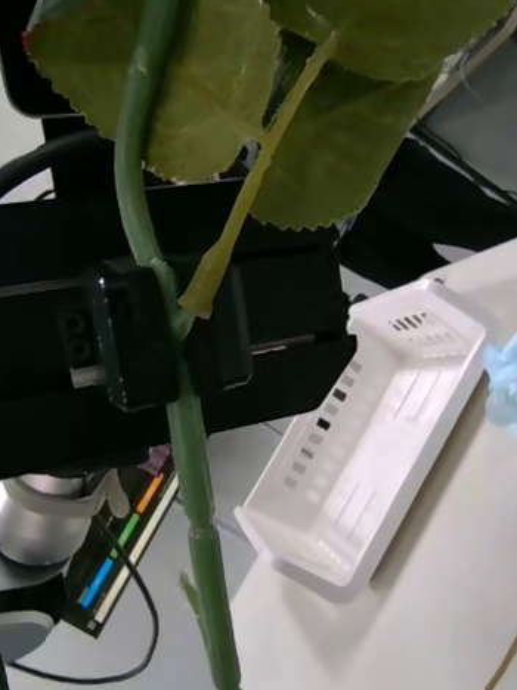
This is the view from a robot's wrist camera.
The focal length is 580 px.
Question: Does pixel 423,603 fall at a range of less than 30 centimeters from the camera? Write 1 for yes and 0 for no.
Answer: 0

Question: From this vantage point, how far off is pixel 73,76?
Answer: Pixel 73,76 sits 9.3 centimeters from the camera.

Question: Could you check which is nearer to the camera, pixel 445,155 or pixel 269,380?
Answer: Between pixel 269,380 and pixel 445,155, the nearer to the camera turns out to be pixel 269,380.

Question: Depth reading at pixel 214,467?
Answer: The camera sees pixel 214,467 at a depth of 237.2 centimeters.

Question: Pixel 64,557 or pixel 22,127, which one's closer?
Answer: Between pixel 22,127 and pixel 64,557, the one more in the foreground is pixel 64,557.

Question: Measure how far pixel 214,467 and pixel 445,155 are from each other.
Answer: The vector from pixel 214,467 to pixel 445,155 has a length of 166.1 centimeters.

